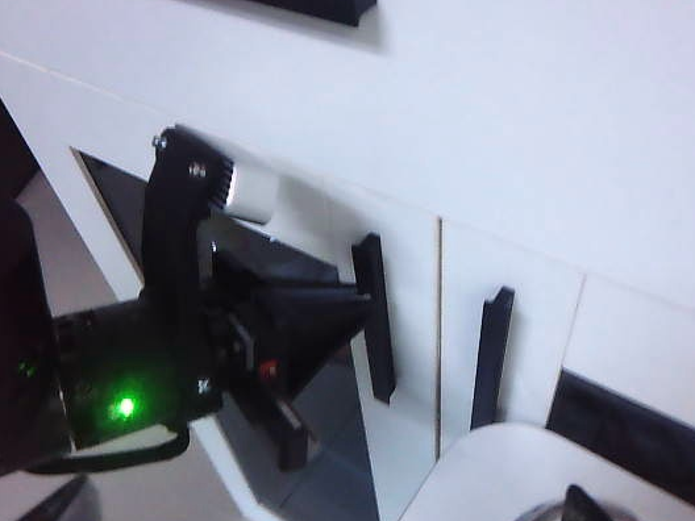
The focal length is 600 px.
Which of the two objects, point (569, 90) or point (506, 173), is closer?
point (569, 90)

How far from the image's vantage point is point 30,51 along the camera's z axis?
0.41 metres

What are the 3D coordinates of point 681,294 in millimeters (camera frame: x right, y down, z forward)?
(125, 13, 219)

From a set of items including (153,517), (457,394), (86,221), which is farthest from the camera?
(153,517)

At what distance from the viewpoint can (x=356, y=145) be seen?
274mm

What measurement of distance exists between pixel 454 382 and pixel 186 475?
3.033 feet

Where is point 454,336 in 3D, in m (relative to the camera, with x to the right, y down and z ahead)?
(0.059, 0.042, 0.327)

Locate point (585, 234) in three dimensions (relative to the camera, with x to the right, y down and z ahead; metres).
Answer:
(0.092, -0.010, 0.228)

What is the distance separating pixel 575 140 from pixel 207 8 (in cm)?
17.4

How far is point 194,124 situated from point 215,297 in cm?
10.9

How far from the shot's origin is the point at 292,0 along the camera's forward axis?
0.733 ft

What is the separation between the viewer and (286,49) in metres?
0.26

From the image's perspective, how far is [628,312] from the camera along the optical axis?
0.24 metres

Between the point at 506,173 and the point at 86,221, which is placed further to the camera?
the point at 86,221

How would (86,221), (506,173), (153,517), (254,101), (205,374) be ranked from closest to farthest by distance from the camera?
(506,173), (205,374), (254,101), (86,221), (153,517)

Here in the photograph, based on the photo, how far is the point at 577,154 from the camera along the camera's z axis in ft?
0.68

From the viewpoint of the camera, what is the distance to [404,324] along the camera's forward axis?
1.146 feet

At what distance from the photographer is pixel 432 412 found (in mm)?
400

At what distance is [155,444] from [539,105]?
0.21m

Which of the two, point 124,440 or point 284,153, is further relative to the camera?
point 284,153

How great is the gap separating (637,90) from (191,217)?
0.566 feet

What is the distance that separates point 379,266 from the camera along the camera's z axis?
1.048 ft

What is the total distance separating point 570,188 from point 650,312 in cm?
6.3
